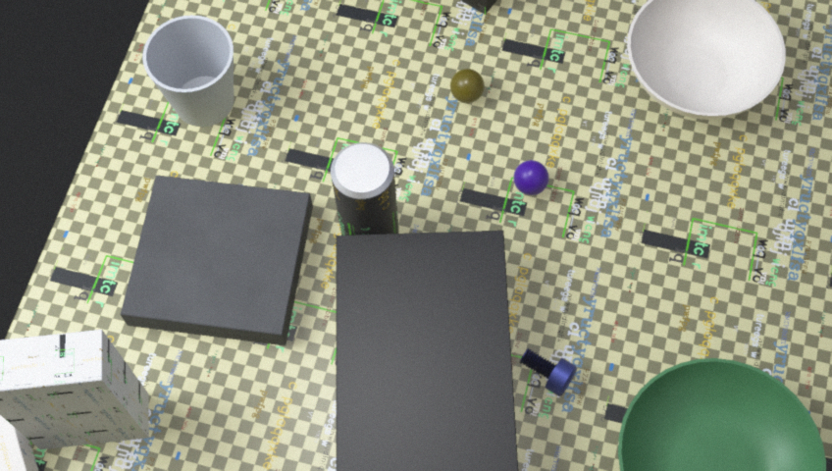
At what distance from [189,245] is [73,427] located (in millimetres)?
193

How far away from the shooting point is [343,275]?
105.9cm

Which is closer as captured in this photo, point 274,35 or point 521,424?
point 521,424

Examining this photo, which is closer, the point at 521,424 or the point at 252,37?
the point at 521,424

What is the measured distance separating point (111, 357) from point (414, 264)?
268mm

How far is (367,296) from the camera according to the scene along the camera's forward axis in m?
1.05

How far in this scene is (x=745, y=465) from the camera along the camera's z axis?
1041mm

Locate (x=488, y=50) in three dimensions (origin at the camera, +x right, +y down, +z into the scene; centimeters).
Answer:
(7.2, -18.4, 122.3)

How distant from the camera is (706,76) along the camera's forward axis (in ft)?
3.94

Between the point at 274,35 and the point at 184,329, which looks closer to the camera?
the point at 184,329

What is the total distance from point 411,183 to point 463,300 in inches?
6.42

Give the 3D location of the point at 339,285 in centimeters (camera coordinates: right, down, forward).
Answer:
(-6.5, 4.3, 105.5)

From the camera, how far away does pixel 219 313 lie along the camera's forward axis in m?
1.08

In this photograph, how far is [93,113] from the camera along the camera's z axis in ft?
6.24

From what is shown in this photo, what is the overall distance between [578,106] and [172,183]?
1.296 feet

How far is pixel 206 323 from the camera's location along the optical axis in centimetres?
107.6

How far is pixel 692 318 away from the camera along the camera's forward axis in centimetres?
110.1
